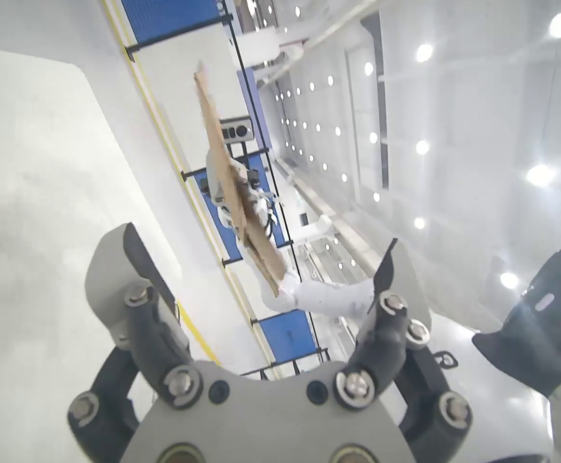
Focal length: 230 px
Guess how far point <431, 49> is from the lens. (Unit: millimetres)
Approximately 3389 mm.

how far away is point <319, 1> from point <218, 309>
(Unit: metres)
Somewhere around 6.317 m.

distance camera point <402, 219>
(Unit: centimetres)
506.2 cm, roughly.

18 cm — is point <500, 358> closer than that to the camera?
No.

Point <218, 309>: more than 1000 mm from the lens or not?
Yes.

